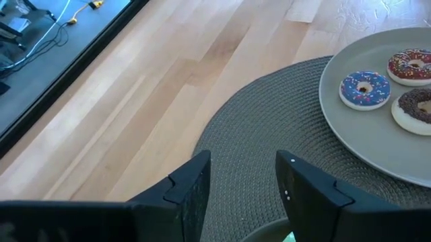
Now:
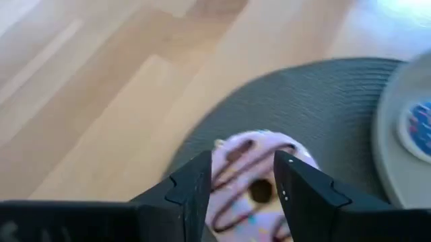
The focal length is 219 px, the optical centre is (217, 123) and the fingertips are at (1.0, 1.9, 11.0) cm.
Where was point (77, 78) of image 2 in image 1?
[145, 105]
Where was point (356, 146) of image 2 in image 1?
[312, 114]
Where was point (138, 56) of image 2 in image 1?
[177, 87]
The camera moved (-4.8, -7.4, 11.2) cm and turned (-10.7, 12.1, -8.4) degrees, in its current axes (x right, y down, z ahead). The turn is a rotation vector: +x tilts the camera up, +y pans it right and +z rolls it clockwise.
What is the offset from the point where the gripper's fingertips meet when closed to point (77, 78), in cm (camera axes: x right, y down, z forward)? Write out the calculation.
In image 1: (145, 105)
Lens distortion: small
With the camera's turn undone = (145, 105) rotated by (10.7, -12.1, 8.4) degrees = (92, 43)
Disparity in y = 43 - 78 = -35 px
Pixels from centre = 43 - 123 = -80 px
Depth = (focal length * move down - pixels from centre * move ahead) / disparity = (219 * (-7.4) - (-80) * 11.2) / (-35) = (-1620.6 - (-896)) / (-35) = -724.6 / (-35) = 20.7 cm
Right of the camera: about -13.4 cm
Down from the camera: about -4.3 cm
Offset = (right, down, depth) - fingertips = (-13.4, -4.3, 20.7) - (1.0, 1.9, 11.0) = (-14.4, -6.2, 9.7) cm
Between the fingers? no
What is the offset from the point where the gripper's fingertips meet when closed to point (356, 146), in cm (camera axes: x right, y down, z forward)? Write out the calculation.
In image 1: (312, 114)
Lens distortion: small
With the camera's turn undone = (312, 114) rotated by (10.7, -12.1, 8.4) degrees = (265, 84)
Disparity in x = 265 - 356 = -91 px
Pixels from centre = 265 - 217 = 48 px
Depth = (focal length * move right - pixels from centre * move ahead) / disparity = (219 * (-4.8) - 48 * 11.2) / (-91) = (-1051.2 - 537.6) / (-91) = -1588.8 / (-91) = 17.5 cm
Right of the camera: about 11.3 cm
Down from the camera: about 1.9 cm
Offset = (right, down, depth) - fingertips = (11.3, 1.9, 17.5) - (1.0, 1.9, 11.0) = (10.3, 0.0, 6.5) cm
Between the fingers? no
